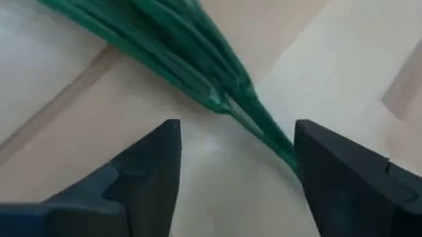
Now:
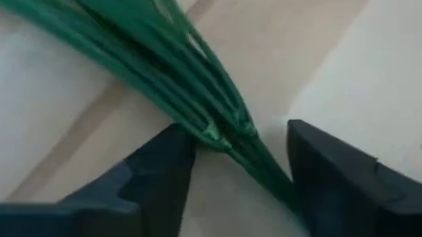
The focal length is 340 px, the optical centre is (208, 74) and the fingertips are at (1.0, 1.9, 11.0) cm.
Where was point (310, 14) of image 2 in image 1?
out of view
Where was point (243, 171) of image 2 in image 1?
[245, 130]
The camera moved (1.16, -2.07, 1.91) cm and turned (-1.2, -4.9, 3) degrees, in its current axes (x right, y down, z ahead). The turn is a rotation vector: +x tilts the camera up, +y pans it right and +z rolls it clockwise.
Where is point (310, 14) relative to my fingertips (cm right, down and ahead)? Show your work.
In image 1: out of view, so can't triangulate
Estimated depth ≈ 12.3 cm
Right of the camera = (x - centre x) × depth / focal length = (310 - 208) × 12.3 / 340 = 3.7 cm
Down from the camera = (y - centre y) × depth / focal length = (14 - 74) × 12.3 / 340 = -2.2 cm
From the fingertips = (right, down, depth) - fingertips = (3.7, -2.2, 12.3) - (1.0, 1.9, 11.0) = (2.7, -4.1, 1.3) cm
Is that point where the fingertips would close? no
